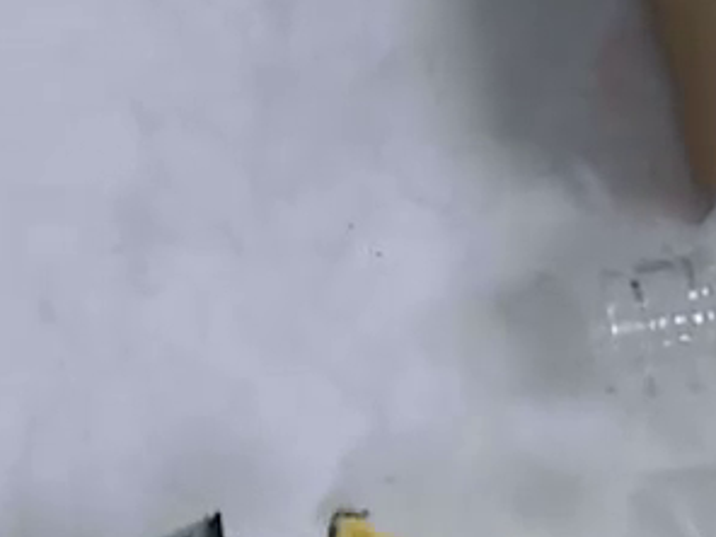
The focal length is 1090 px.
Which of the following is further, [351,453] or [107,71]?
[107,71]

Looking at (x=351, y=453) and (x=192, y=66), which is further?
(x=192, y=66)

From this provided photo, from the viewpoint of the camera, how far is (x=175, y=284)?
0.613ft

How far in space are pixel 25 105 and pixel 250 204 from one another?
0.163 ft

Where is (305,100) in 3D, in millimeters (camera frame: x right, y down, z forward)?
(-10, -31, 202)

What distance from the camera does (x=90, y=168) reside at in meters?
0.20

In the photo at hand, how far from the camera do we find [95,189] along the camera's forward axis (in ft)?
0.64

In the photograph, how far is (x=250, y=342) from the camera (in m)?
0.18

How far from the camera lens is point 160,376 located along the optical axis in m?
0.18

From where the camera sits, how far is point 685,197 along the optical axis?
0.618 ft

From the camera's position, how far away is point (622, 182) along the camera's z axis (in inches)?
7.50

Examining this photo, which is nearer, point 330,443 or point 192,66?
point 330,443

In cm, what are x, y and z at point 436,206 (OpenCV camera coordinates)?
(1.4, -1.1, 19.0)

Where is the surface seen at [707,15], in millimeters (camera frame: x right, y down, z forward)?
(53, -38, 174)

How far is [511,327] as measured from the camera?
17.9cm

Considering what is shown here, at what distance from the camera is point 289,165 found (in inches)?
7.72

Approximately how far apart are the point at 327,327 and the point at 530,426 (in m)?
0.04

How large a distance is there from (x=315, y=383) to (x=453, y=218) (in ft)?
0.12

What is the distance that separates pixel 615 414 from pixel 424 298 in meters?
0.04
